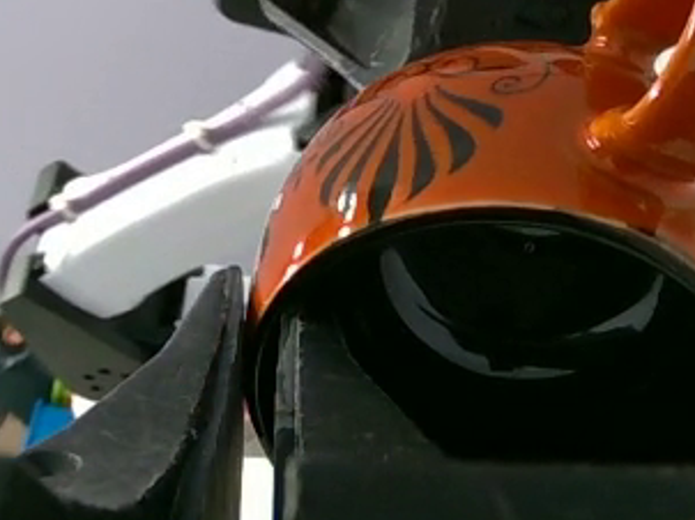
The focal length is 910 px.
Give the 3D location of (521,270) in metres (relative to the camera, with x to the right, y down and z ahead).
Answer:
(0.028, 0.001, 0.148)

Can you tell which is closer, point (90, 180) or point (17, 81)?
point (90, 180)

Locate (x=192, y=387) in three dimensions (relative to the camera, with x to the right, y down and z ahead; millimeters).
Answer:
(-16, 13, 93)

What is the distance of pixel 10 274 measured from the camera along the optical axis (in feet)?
1.541

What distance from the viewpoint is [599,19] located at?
123mm

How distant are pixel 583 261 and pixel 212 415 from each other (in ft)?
0.255

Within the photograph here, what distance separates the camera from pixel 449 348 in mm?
156

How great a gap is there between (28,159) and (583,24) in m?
0.664

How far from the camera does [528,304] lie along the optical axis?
0.495 ft

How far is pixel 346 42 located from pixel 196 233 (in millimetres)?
240

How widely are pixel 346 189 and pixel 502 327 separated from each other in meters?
0.047

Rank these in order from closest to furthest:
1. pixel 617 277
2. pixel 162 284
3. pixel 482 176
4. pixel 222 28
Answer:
pixel 482 176 → pixel 617 277 → pixel 162 284 → pixel 222 28

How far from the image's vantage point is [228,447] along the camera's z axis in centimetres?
9.3

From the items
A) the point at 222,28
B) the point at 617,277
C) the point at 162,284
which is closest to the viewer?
the point at 617,277

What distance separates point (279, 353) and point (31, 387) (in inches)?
125.16

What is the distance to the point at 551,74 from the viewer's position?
0.120m

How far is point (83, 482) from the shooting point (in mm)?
68

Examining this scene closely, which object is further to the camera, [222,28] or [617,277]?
[222,28]

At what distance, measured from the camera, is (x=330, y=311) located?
121 millimetres

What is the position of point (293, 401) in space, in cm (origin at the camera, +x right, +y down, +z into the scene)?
(-0.5, 1.4, 9.1)

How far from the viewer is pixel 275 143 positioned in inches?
15.37

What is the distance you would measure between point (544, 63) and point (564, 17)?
13.0 cm

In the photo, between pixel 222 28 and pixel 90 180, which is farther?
pixel 222 28
